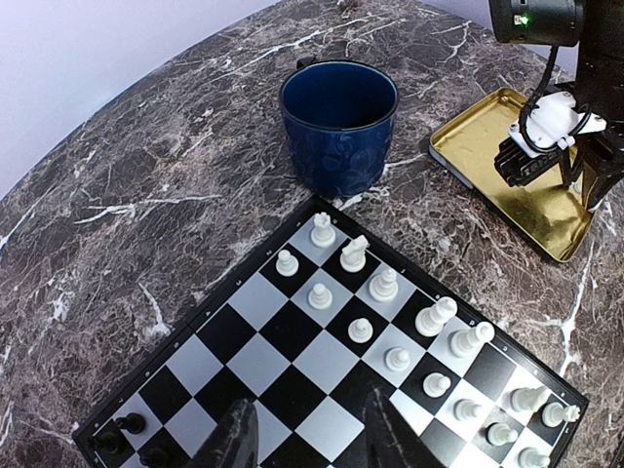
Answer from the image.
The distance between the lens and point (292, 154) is 10.5 in.
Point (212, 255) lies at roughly 10.6 in from the camera.
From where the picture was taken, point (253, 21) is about 18.5 in away.
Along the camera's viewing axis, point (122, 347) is 9.2 in out.
